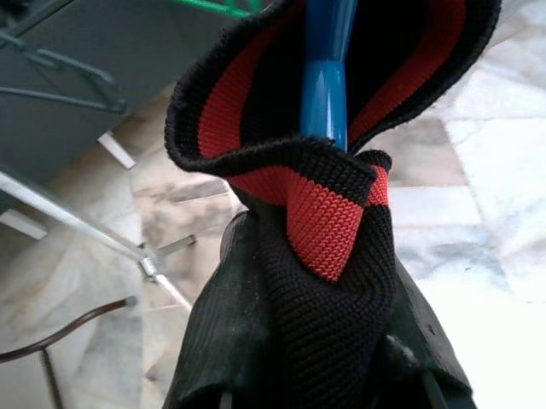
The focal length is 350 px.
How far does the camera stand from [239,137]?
0.247 ft

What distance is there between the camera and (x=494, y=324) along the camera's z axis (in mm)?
699

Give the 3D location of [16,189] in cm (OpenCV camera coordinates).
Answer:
(-32.9, -2.1, 43.6)

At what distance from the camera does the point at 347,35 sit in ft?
0.219

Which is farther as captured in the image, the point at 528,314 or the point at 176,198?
the point at 176,198

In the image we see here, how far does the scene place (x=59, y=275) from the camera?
42.60 inches

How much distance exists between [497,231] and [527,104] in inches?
15.64

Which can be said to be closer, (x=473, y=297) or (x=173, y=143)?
(x=173, y=143)

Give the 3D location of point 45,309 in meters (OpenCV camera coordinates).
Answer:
(-0.687, 0.311, 1.026)

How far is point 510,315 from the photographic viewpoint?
0.699 meters

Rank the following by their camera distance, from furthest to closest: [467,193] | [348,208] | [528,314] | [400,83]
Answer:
[467,193] → [528,314] → [400,83] → [348,208]

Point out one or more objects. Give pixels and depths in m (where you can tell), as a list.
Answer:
- blue hanger [324,86]
- red-lined collar [321,217]: 0.056 m

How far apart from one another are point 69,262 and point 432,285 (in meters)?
1.060

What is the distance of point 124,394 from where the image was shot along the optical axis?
0.831 meters

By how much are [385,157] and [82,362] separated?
107.3cm

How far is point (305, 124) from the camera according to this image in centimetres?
6.8

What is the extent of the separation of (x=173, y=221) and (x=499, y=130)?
0.950 metres

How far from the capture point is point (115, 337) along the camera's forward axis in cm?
91.1
